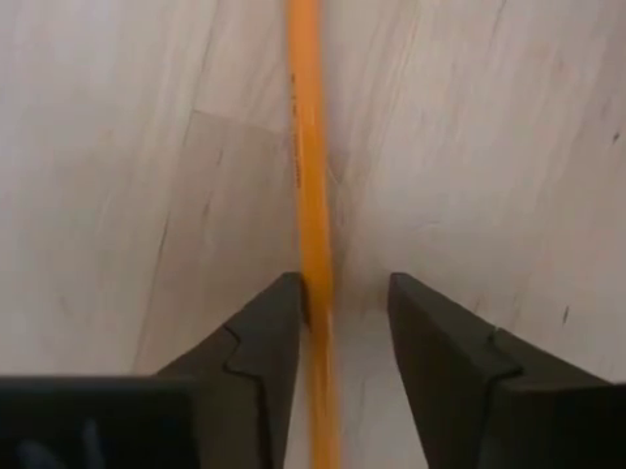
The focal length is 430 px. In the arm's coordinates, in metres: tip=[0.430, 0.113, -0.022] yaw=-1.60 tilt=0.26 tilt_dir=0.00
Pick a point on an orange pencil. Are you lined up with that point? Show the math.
Orange pencil: at (311, 155)
Going straight down, the gripper lands at: (344, 306)
Offset right in the picture ≈ -0.009 m
Offset up in the picture ≈ 0.037 m
Picture right, in the arm's axes = (cos(yaw), sin(yaw)) = (cos(-1.60), sin(-1.60)) = (-0.029, -1.000)
Picture up, in the arm's axes = (-sin(yaw), cos(yaw)) = (1.000, -0.029)
Move = offset right * picture right + offset up * picture up = -0.009 * (-0.029, -1.000) + 0.037 * (1.000, -0.029) = (0.037, 0.008) m
Target = tip + move = (0.430, 0.113) + (0.037, 0.008) = (0.467, 0.121) m
Length of the move = sqrt(0.037^2 + 0.008^2) = 0.038 m
Lined up (within 0.02 m)? 0.038 >= 0.02, so no
